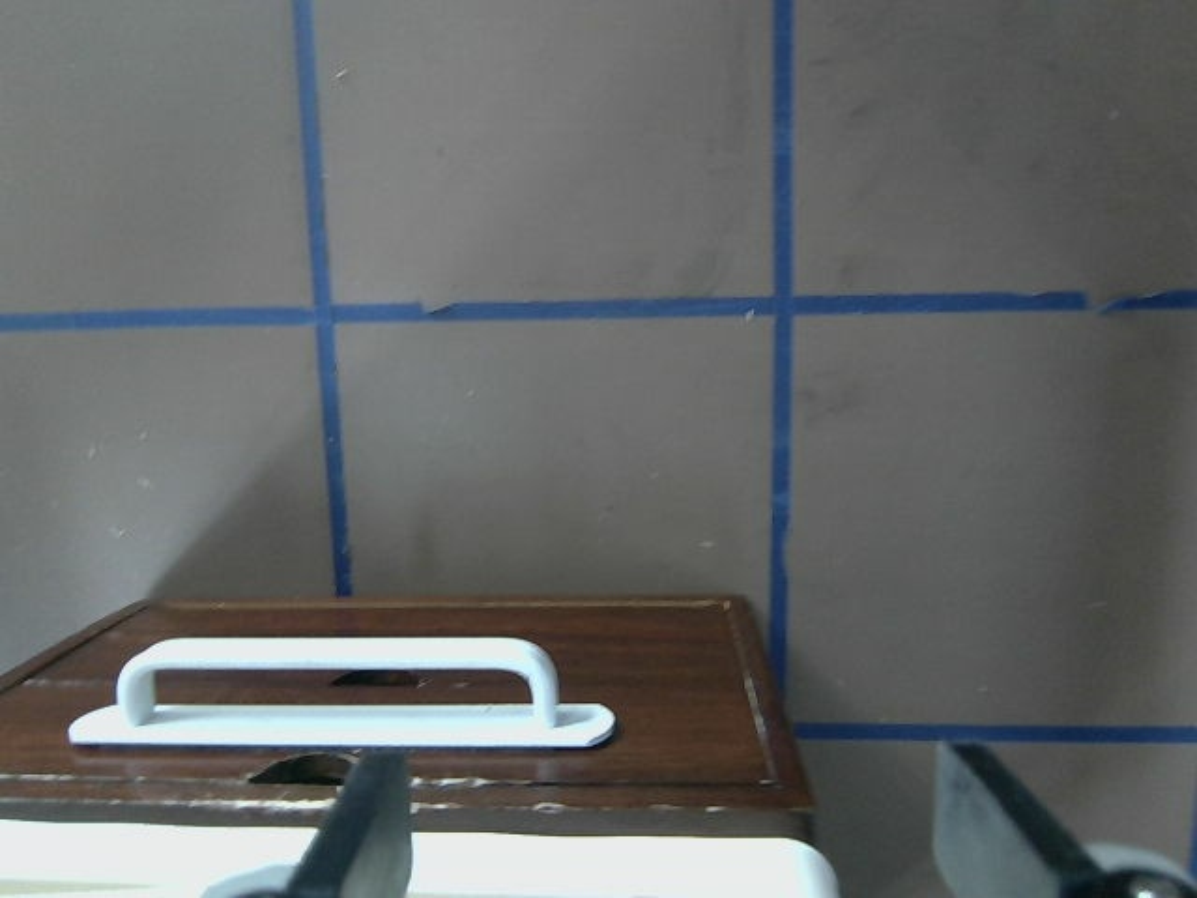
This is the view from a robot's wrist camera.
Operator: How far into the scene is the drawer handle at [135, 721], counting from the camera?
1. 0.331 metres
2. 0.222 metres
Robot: 1
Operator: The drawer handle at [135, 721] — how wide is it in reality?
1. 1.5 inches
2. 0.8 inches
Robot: 1
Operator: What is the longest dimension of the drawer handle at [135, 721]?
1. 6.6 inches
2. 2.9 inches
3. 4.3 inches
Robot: 1
